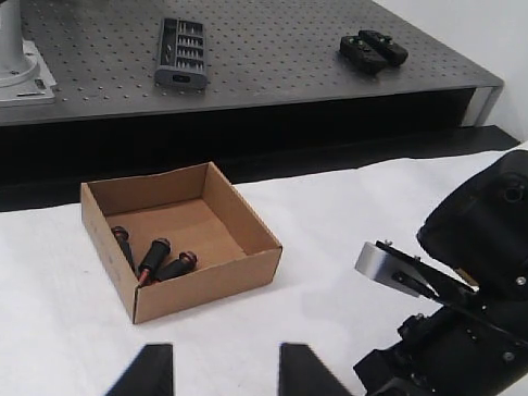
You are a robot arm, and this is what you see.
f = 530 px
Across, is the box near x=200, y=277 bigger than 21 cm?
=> No.
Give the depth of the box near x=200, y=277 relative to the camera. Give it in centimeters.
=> 47
